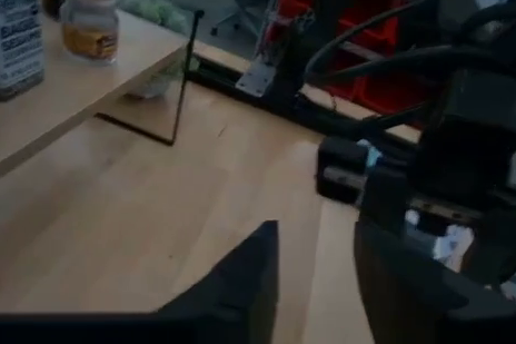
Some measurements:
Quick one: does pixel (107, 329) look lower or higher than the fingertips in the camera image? Lower.
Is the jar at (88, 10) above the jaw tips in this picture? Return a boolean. True.
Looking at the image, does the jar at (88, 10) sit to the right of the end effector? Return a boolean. False
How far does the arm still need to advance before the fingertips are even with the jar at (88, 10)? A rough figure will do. 19 cm.
